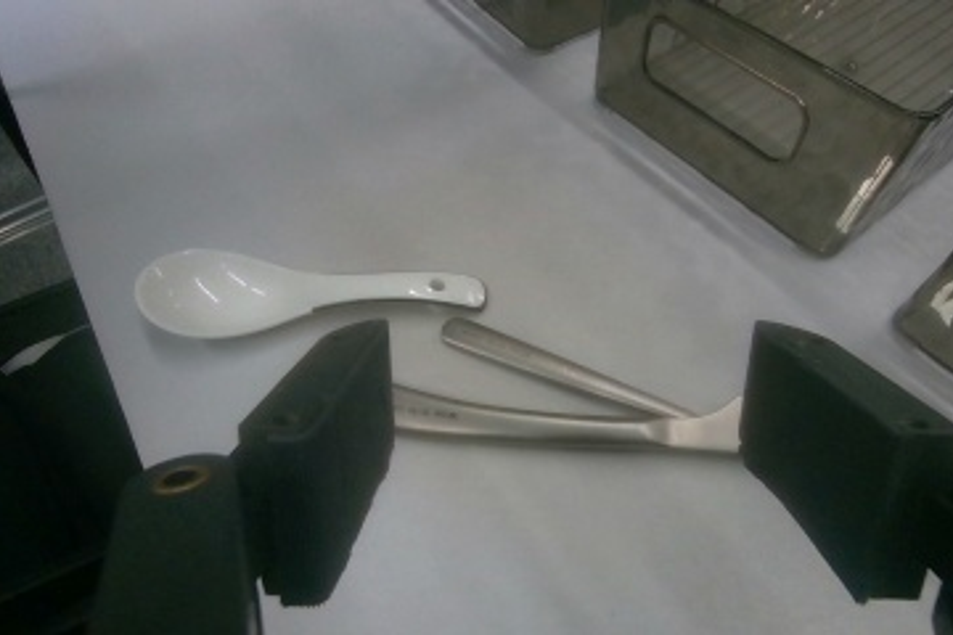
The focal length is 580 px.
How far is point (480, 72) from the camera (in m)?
0.33
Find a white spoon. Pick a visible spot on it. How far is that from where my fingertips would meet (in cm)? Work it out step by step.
Where the fingertips would meet: at (561, 351), depth ≈ 11.2 cm
White spoon: at (210, 295), depth ≈ 22.7 cm
Ahead = object depth - fingertip depth = 22.7 - 11.2 = 11.5 cm
Right of the fingertips ≈ -13.0 cm
Down from the fingertips ≈ -1.6 cm
Straight-line distance = √(ahead² + right² + down²) = √(11.5² + (-13.0)² + (-1.6)²) = 17.4 cm
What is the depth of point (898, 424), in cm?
6.8
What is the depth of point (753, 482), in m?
0.20
